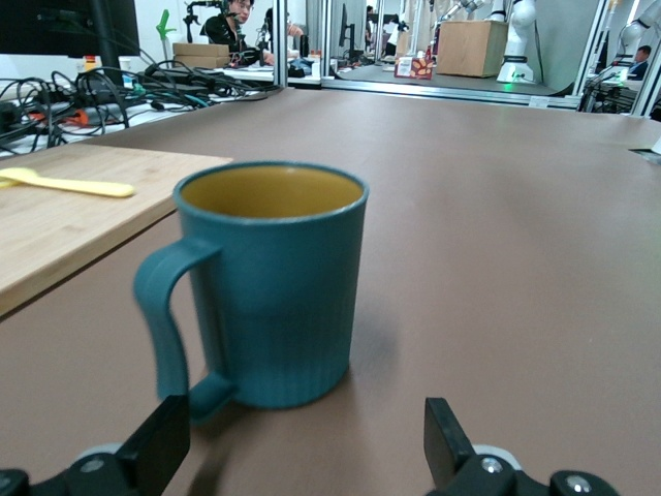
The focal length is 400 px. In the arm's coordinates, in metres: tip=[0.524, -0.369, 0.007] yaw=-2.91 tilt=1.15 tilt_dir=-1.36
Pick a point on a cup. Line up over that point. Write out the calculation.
Cup: at (266, 248)
Going straight down, the gripper lands at: (308, 431)
Gap right in the picture ≈ -0.016 m
Gap up in the picture ≈ 0.014 m
Picture right, in the arm's axes = (cos(yaw), sin(yaw)) = (cos(-2.91), sin(-2.91)) = (-0.973, -0.230)
Picture up, in the arm's axes = (-sin(yaw), cos(yaw)) = (0.230, -0.973)
Move = gap right · picture right + gap up · picture up = -0.016 · (-0.973, -0.230) + 0.014 · (0.230, -0.973) = (0.019, -0.010) m
Target = tip + move = (0.524, -0.369) + (0.019, -0.010) = (0.543, -0.379) m
Distance to move = √(0.019² + (-0.010)²) = 0.021 m
Lined up already (within 0.02 m)? 0.021 ≥ 0.02, so no
